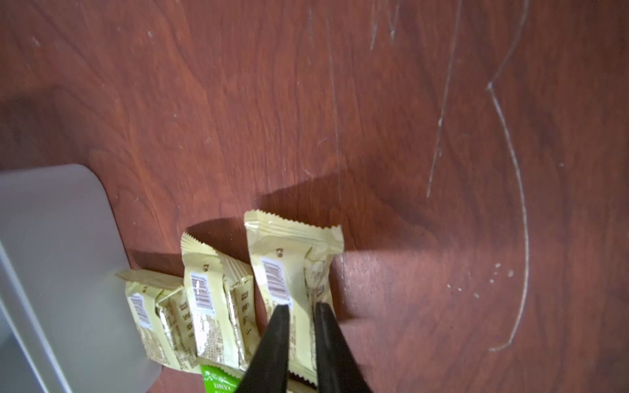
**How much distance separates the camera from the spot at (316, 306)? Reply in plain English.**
The distance between the camera and the spot at (316, 306) comes out to 9.1 cm.

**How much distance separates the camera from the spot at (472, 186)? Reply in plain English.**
The distance between the camera and the spot at (472, 186) comes out to 8.9 cm.

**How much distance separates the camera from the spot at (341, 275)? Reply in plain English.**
The distance between the camera and the spot at (341, 275) comes out to 11.7 cm.

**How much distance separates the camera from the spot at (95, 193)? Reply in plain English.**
The distance between the camera and the spot at (95, 193) comes out to 14.6 cm.

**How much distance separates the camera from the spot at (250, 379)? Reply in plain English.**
The distance between the camera and the spot at (250, 379) comes out to 5.9 cm.

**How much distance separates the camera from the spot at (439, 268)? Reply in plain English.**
The distance between the camera and the spot at (439, 268) comes out to 10.2 cm.

